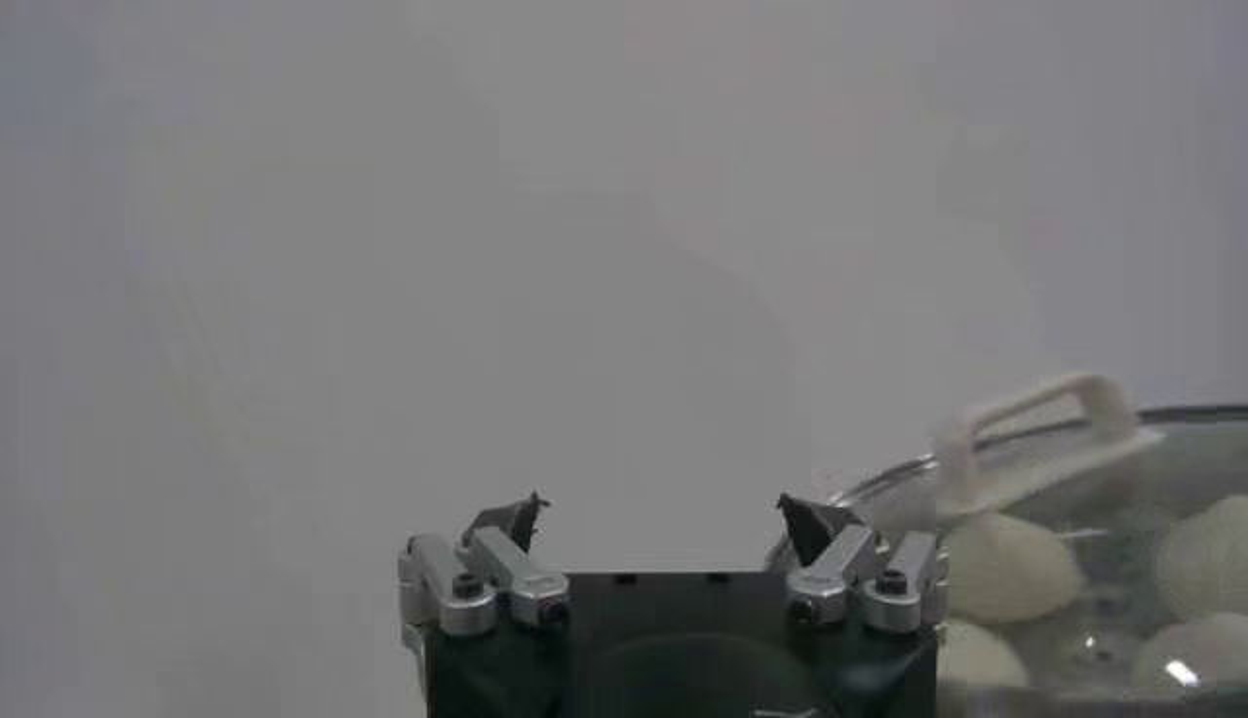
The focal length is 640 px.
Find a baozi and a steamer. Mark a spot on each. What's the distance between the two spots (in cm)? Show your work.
Baozi: at (1007, 564), depth ≈ 35.6 cm
Steamer: at (1112, 428), depth ≈ 38.9 cm
Difference across the image ≈ 11.2 cm
Depth difference = 38.9 - 35.6 = 3.3 cm
Straight-line distance = √(difference across the image² + depth difference²) = √(11.2² + 3.3²) = 11.7 cm
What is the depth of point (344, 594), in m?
0.621
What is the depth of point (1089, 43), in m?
0.585
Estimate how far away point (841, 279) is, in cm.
61.0
